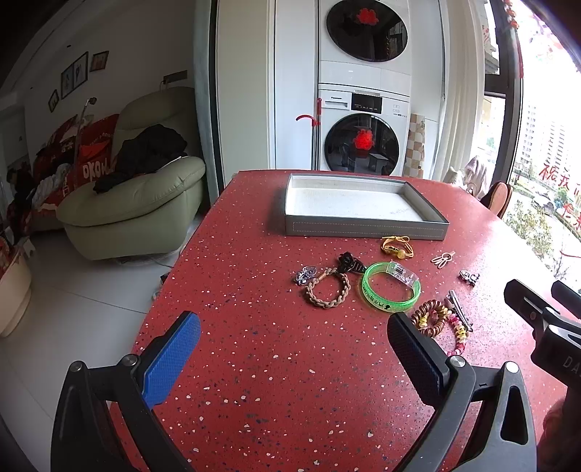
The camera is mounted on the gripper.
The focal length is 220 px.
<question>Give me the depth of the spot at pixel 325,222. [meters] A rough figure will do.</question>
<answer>It's about 0.33 meters away.</answer>
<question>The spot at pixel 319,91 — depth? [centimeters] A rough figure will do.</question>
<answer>108 centimeters, roughly.</answer>
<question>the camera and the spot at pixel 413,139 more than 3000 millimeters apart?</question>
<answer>nope</answer>
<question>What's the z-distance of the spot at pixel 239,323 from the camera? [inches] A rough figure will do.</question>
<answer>The spot at pixel 239,323 sits about 9 inches away.</answer>
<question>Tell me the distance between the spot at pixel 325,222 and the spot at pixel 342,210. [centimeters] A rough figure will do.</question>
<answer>10 centimeters</answer>
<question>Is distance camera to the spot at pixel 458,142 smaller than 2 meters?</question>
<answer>yep</answer>
